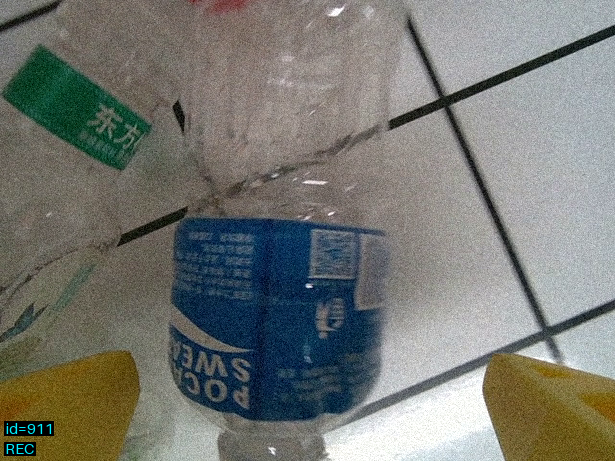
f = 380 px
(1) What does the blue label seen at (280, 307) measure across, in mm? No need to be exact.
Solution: 55 millimeters
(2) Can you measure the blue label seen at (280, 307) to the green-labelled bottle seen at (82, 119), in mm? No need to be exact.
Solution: 79 millimeters
